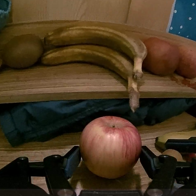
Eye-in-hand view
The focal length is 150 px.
the dark blue cloth at pixel (59,118) further than 7 cm from cam yes
Depth of the wooden shelf at pixel (72,91) from the viewer? 17.5 cm
What distance separates the red-striped apple at pixel (110,146) from the camera? 11.9 cm
